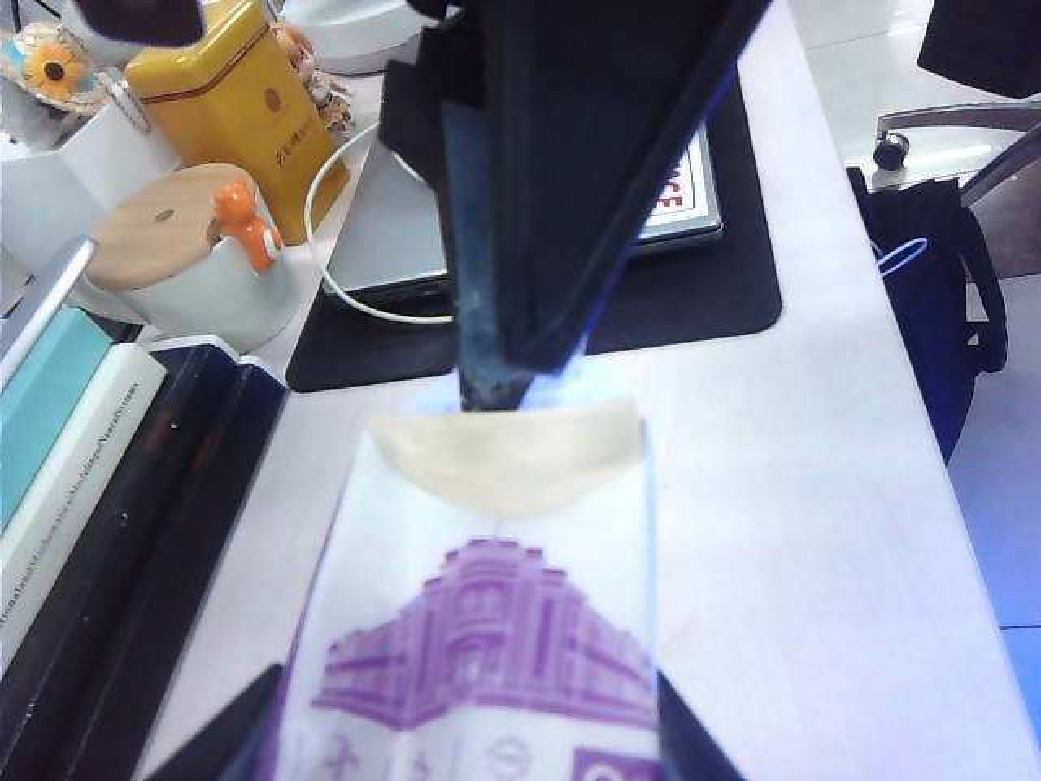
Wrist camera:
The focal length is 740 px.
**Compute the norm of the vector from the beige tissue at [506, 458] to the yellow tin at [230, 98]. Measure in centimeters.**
distance from the beige tissue at [506, 458] to the yellow tin at [230, 98] is roughly 41.9 centimeters

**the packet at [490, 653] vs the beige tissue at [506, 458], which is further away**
Of the packet at [490, 653] and the beige tissue at [506, 458], the camera is farther from the beige tissue.

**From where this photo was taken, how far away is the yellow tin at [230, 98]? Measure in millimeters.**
The yellow tin at [230, 98] is at a depth of 444 millimeters.

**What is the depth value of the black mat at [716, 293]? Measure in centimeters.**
The distance between the lens and the black mat at [716, 293] is 36.8 centimeters.

